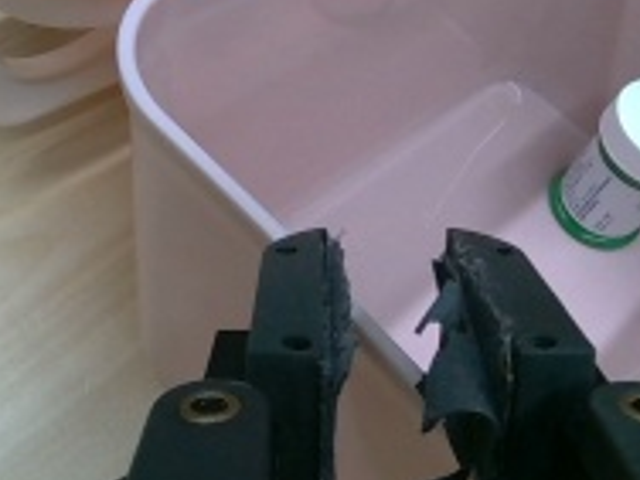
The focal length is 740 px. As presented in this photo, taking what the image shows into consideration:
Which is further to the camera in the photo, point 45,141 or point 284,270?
point 45,141

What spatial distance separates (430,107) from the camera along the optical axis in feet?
0.942

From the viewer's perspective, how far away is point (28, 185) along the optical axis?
25.3cm

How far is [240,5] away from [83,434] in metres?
0.132

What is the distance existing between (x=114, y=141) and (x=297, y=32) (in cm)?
11.6

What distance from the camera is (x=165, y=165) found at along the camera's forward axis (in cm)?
11.2

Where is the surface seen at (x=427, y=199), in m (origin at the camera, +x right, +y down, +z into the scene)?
(0.041, -0.016, 0.284)

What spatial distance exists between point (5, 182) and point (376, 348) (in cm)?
20.0

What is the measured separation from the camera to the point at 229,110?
0.589ft

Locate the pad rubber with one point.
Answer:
(451,362)

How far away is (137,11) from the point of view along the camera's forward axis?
0.421 ft

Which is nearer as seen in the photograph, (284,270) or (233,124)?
(284,270)

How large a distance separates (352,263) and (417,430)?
0.555ft

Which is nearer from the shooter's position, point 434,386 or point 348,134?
point 434,386

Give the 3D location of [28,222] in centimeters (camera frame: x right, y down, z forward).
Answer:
(-9.6, -0.6, 24.5)

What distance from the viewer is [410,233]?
0.274 metres

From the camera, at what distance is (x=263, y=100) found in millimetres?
188

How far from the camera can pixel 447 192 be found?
28.7 centimetres
